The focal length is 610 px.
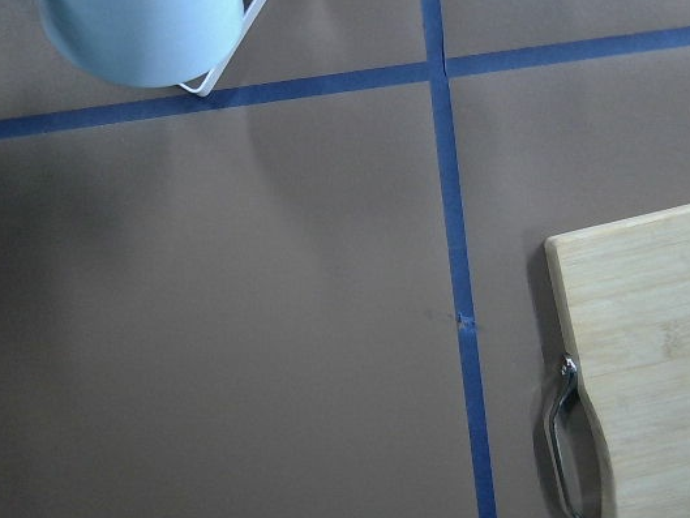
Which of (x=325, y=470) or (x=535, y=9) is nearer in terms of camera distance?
(x=535, y=9)

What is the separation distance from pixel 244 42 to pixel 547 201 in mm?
177

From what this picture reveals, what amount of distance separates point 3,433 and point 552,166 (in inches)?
12.94

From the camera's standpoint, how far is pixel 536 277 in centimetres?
32.0

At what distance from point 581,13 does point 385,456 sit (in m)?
0.253

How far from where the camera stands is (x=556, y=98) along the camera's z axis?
0.311 metres

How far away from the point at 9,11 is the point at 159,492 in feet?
0.880

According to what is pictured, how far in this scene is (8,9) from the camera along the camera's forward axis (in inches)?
12.29

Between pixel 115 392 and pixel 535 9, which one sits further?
pixel 115 392

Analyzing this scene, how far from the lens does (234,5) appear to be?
221 mm

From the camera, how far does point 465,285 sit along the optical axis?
32.1cm

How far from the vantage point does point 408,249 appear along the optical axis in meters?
0.320

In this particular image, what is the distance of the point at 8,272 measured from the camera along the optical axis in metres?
0.325

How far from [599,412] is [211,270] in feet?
0.702

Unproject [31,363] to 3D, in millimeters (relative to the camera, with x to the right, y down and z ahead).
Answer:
(-170, 57, 329)

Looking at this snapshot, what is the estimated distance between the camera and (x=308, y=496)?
33.4cm

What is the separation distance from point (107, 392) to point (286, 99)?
0.184 metres

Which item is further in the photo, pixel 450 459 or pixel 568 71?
pixel 450 459

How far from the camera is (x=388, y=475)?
0.332 m

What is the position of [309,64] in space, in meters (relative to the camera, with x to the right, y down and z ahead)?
(-0.018, -0.100, 0.312)

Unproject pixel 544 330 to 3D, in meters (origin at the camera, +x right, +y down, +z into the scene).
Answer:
(0.106, 0.038, 0.322)
